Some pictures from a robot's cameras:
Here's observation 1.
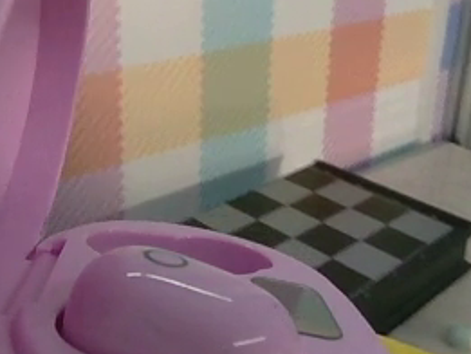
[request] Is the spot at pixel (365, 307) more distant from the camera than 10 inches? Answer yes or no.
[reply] Yes.
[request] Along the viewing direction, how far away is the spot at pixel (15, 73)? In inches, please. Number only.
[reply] 3.4
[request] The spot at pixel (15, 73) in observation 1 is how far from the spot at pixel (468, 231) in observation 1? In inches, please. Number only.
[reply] 23.1
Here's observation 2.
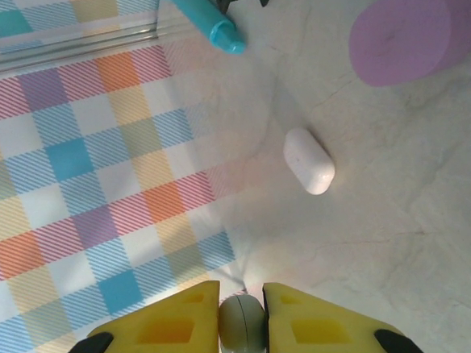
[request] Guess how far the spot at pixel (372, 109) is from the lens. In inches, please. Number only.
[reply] 8.2
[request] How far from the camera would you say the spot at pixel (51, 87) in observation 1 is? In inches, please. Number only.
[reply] 3.7
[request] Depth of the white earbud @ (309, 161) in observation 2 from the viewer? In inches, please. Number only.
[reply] 10.5
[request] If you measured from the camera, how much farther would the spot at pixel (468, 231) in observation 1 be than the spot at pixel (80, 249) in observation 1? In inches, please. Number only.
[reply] 21.5
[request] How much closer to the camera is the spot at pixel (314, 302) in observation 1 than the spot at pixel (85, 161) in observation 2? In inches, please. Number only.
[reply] 27.3
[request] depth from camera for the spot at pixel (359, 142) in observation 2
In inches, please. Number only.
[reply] 9.0
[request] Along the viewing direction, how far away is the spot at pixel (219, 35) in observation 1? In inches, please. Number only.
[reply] 25.6
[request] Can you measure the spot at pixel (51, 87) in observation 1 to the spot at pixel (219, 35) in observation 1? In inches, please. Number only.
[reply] 22.4
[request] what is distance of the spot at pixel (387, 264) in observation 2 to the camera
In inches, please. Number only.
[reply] 9.7
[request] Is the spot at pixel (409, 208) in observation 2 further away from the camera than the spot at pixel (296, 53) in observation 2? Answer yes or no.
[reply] No.
